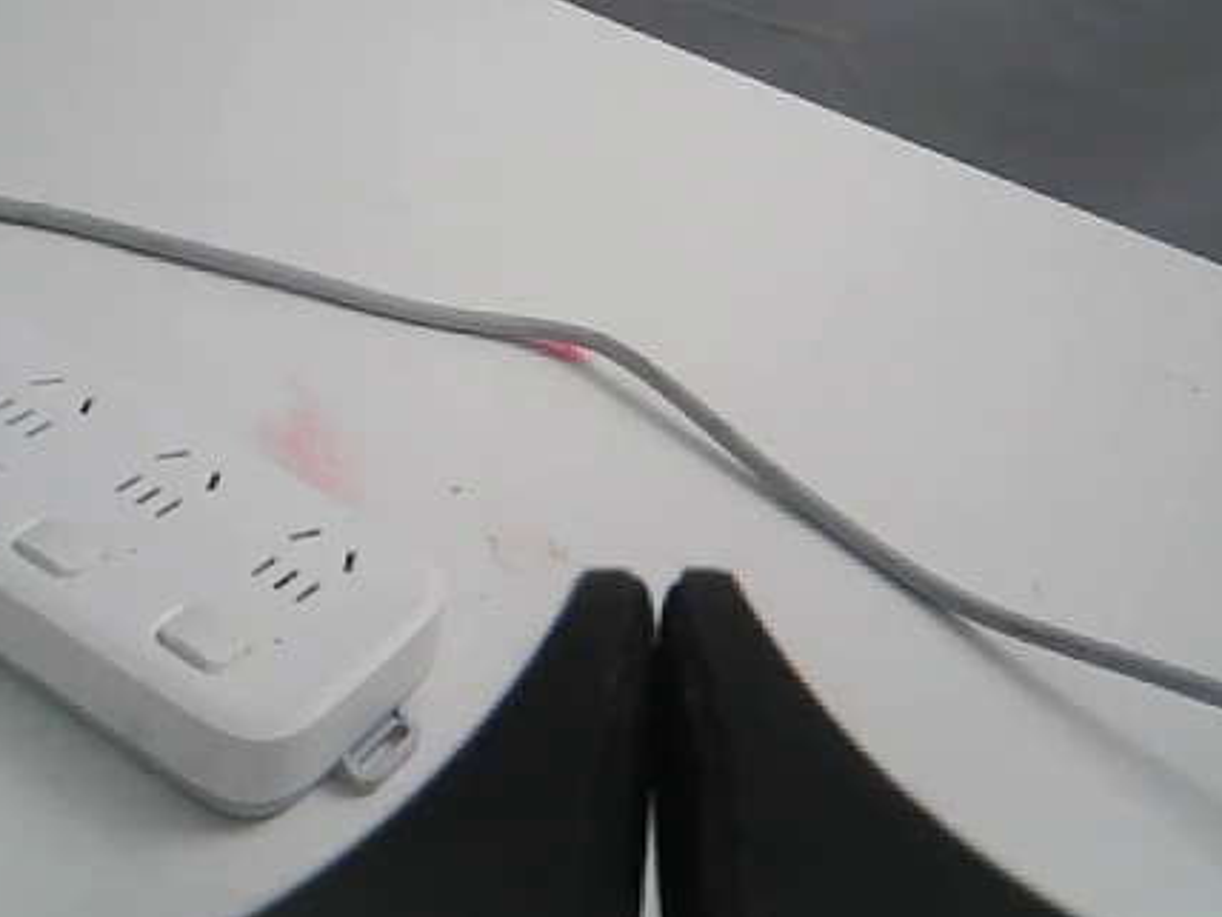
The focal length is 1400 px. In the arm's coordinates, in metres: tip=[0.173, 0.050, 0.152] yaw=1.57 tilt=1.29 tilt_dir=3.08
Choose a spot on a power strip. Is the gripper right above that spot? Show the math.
Power strip: at (212, 609)
Where the gripper would land: below the image
Offset right in the image ≈ -0.061 m
Offset up in the image ≈ 0.136 m
Image right, in the arm's axes = (cos(yaw), sin(yaw)) = (cos(1.57), sin(1.57)) = (0.001, 1.000)
Image up, in the arm's axes = (-sin(yaw), cos(yaw)) = (-1.000, 0.001)
Move = offset right · image right + offset up · image up = -0.061 · (0.001, 1.000) + 0.136 · (-1.000, 0.001) = (-0.136, -0.061) m
New position = tip + move = (0.173, 0.050) + (-0.136, -0.061) = (0.037, -0.011) m
Length of the move = √((-0.136)² + (-0.061)²) = 0.149 m
Lined up (within 0.02 m)? 0.149 ≥ 0.02, so no
